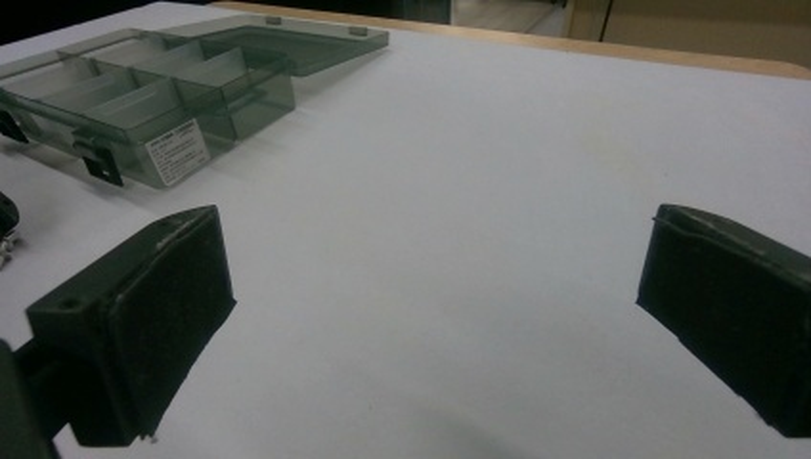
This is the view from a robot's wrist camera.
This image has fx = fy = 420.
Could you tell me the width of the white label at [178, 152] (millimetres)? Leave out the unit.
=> 32
